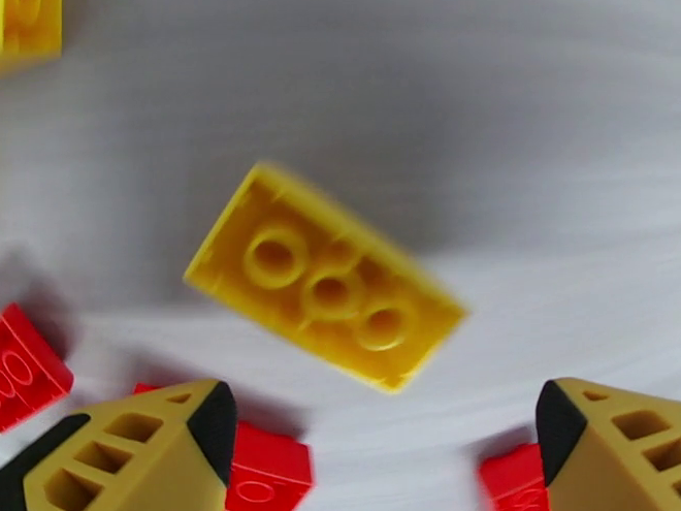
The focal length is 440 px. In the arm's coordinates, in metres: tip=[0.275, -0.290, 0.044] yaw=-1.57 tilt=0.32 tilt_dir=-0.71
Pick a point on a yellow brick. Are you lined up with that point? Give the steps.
Yellow brick: pixel (326, 277)
Where the gripper would land: (371, 387)
Offset right in the image ≈ -0.010 m
Offset up in the image ≈ 0.030 m
Image right, in the arm's axes = (cos(yaw), sin(yaw)) = (cos(-1.57), sin(-1.57)) = (0.001, -1.000)
Image up, in the arm's axes = (-sin(yaw), cos(yaw)) = (1.000, 0.001)
Move = offset right × image right + offset up × image up = -0.010 × (0.001, -1.000) + 0.030 × (1.000, 0.001) = (0.030, 0.010) m
Target = tip + move = (0.275, -0.290) + (0.030, 0.010) = (0.305, -0.280) m
Length of the move = √(0.030² + 0.010²) = 0.032 m
Lined up (within 0.02 m)? 0.032 ≥ 0.02, so no
